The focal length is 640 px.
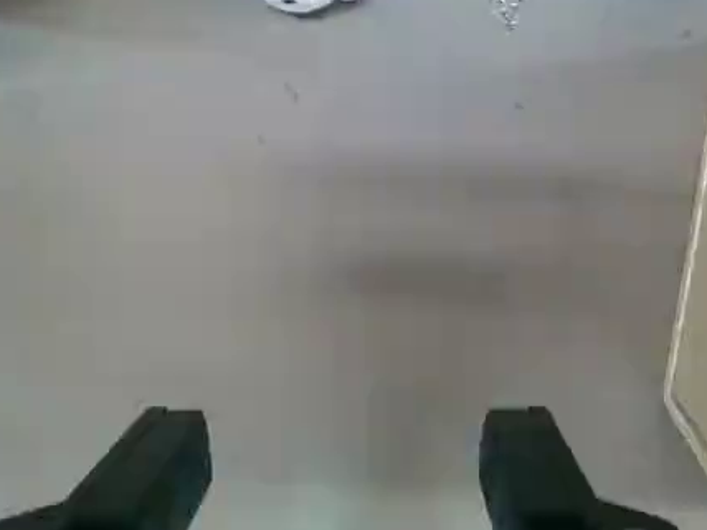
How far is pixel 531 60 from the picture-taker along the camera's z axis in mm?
521

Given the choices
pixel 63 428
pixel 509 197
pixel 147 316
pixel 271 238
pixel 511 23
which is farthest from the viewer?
pixel 63 428

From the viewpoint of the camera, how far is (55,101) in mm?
582

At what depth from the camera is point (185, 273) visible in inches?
24.57

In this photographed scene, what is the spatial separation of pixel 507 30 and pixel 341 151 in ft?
0.578

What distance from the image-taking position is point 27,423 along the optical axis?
0.703m

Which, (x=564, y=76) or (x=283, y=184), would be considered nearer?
(x=564, y=76)

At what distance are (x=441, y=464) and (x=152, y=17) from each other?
0.508 m

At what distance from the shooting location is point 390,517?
69.2 cm

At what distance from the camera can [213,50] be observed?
55.0 centimetres

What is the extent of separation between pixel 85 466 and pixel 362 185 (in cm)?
43.3

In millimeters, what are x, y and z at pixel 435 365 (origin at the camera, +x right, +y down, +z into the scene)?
(80, 97, 627)

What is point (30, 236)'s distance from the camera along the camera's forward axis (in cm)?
63.0

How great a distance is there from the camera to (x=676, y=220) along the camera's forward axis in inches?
21.73

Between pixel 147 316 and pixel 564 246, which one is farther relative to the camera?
pixel 147 316

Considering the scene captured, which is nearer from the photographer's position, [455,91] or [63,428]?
[455,91]

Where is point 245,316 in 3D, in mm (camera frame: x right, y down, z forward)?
(-104, 49, 632)

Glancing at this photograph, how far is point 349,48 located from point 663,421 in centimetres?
46.6

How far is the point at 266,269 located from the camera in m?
0.613

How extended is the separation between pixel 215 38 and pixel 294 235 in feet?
0.614

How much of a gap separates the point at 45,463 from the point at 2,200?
0.290 m

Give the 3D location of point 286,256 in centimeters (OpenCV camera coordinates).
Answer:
(-6.2, -0.9, 60.6)

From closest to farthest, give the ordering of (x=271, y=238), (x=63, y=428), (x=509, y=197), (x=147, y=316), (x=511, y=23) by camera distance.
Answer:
(x=511, y=23), (x=509, y=197), (x=271, y=238), (x=147, y=316), (x=63, y=428)
